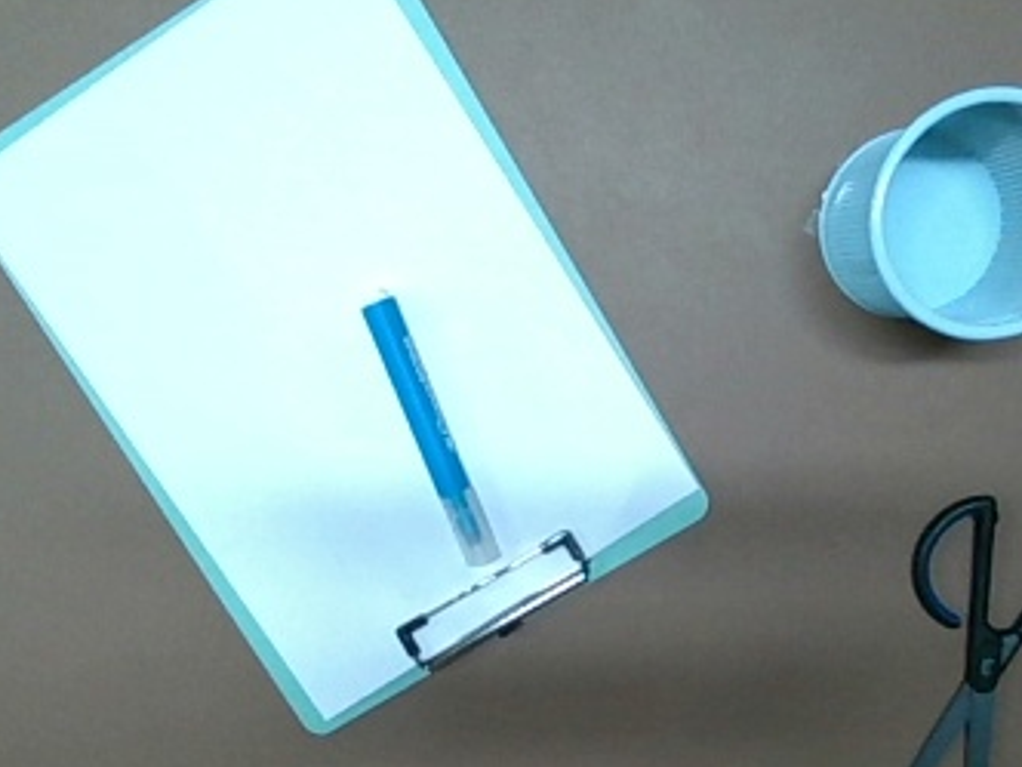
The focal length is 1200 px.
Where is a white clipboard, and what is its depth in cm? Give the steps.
Position in the image: (324, 312)
Edges: (149, 35), (529, 615)
Apparent size = √((529 - 149)² + (615 - 35)²) = 693 px
Physical size ≈ 30.8 cm
Depth = focal length · physical size / apparent size = 1200 · 30.8 / 693 = 53.3 cm
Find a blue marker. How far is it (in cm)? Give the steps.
Position in the image: (426, 432)
Edges: (378, 303), (485, 565)
Apparent size = √((485 - 378)² + (565 - 303)²) = 283 px
Physical size ≈ 12.9 cm
Depth = focal length · physical size / apparent size = 1200 · 12.9 / 283 = 54.7 cm
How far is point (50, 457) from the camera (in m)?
0.556
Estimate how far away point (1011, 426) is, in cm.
54.5
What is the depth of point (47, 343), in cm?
54.6
